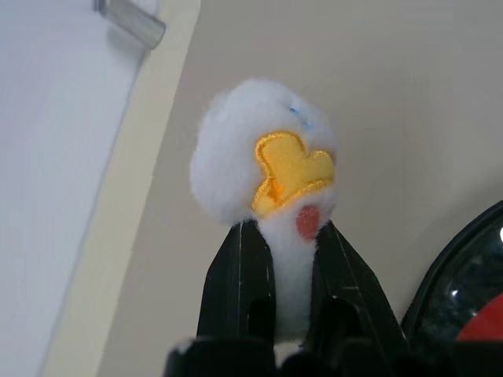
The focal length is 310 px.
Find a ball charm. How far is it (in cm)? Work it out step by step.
Pixel: (264, 152)
Opposite edges: (194, 195), (326, 223)
Apparent size = sqrt((326 - 194)**2 + (223 - 195)**2) = 135 px
Physical size ~ 3.5 cm
Distance = focal length * physical size / apparent size = 310 * 3.5 / 135 = 8.0 cm
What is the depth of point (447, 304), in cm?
12.8
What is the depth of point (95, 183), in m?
0.600
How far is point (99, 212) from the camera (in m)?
0.588
